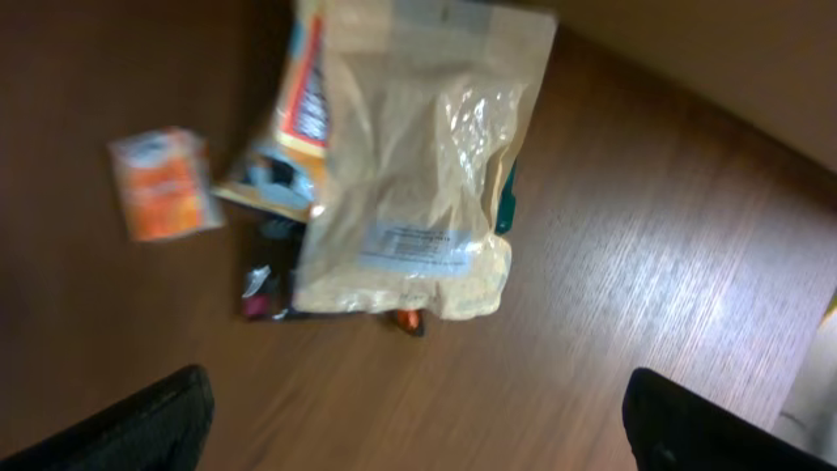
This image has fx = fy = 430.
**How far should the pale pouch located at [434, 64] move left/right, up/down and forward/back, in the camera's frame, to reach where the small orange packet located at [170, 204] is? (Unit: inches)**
8.6 inches left, 4.0 inches down, 1.4 inches forward

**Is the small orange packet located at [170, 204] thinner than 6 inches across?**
yes

